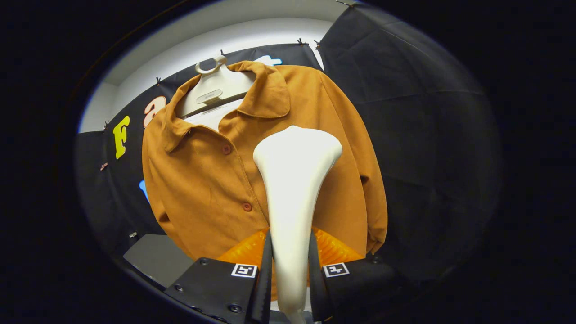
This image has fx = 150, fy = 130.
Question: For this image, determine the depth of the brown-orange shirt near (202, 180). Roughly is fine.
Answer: 8 in

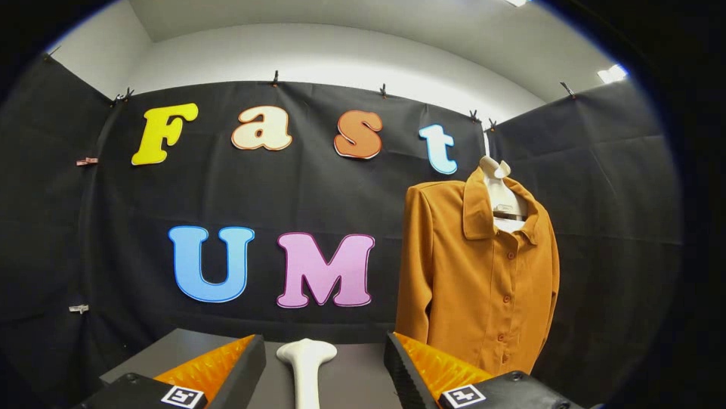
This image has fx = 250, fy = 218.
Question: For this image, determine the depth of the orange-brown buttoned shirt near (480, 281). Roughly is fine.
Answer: 16 in

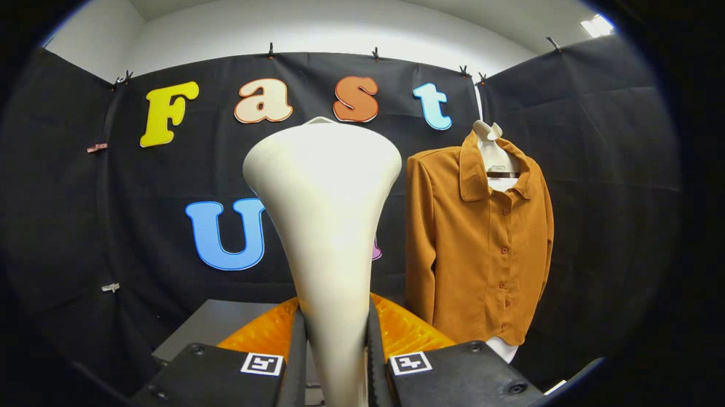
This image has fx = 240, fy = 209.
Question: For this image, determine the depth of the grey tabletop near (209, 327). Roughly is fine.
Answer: 15 in

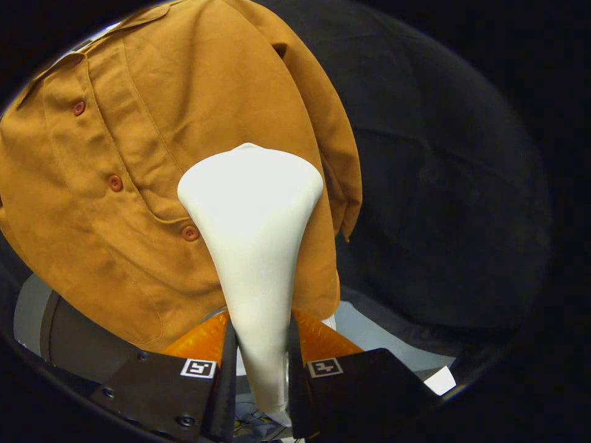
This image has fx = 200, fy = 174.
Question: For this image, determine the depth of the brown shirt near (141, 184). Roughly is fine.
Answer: 5 in

